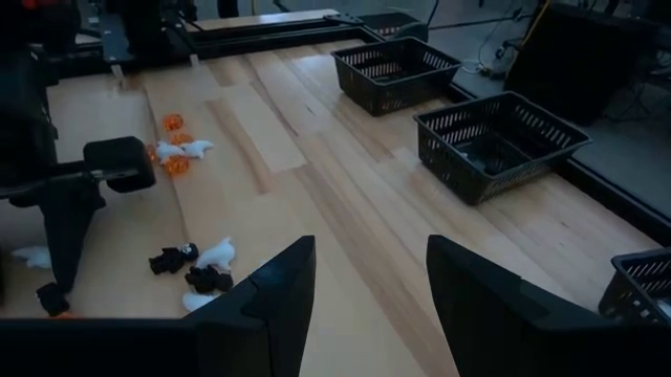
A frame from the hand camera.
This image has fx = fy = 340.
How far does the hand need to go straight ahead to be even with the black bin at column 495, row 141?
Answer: around 12.7 inches
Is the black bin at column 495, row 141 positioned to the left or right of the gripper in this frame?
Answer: right
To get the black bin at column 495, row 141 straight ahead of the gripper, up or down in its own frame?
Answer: down
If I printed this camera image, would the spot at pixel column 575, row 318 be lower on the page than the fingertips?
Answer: yes
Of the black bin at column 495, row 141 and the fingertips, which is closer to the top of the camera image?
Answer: the black bin at column 495, row 141
